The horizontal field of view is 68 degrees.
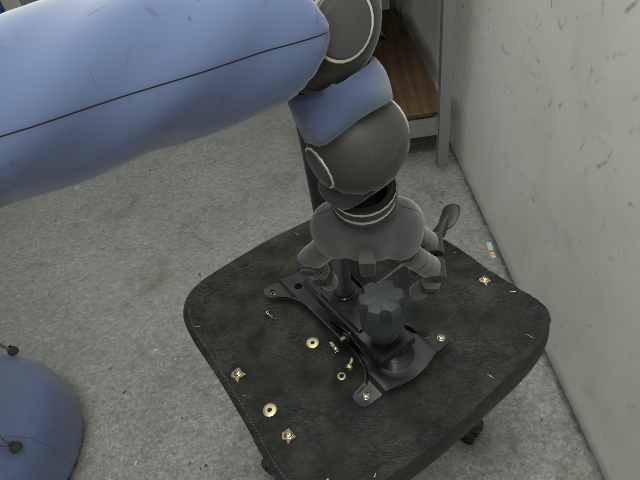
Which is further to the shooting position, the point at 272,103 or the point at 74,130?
the point at 272,103

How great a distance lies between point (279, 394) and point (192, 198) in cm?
156.7

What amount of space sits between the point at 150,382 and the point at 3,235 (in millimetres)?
1226

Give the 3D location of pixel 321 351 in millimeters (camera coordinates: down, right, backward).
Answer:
(180, 2, -760)

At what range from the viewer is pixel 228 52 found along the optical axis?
0.791 ft

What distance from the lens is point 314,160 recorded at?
33.5 cm

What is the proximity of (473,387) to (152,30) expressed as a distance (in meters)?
0.61

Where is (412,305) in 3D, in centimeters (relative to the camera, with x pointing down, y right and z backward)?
(11.2, 15.8, -80.2)

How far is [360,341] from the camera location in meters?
0.73

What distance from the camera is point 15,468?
1113 millimetres

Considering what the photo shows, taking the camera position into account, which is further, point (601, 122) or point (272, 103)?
point (601, 122)

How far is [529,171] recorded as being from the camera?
128.6cm

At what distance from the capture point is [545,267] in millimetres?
1262

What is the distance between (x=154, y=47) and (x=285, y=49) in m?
0.07

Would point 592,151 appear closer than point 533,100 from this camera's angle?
Yes

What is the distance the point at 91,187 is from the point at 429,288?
2.20 metres

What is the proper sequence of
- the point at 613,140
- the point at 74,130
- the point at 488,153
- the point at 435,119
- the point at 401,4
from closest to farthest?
the point at 74,130
the point at 613,140
the point at 488,153
the point at 435,119
the point at 401,4

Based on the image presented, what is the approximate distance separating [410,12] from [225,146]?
1.34 meters

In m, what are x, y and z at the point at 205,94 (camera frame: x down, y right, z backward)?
(-0.077, -0.061, -0.249)

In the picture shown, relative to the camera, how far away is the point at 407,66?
7.381 ft

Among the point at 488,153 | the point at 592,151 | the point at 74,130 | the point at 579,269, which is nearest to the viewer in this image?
the point at 74,130

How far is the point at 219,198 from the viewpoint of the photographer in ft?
6.90

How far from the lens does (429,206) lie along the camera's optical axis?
186.4 cm
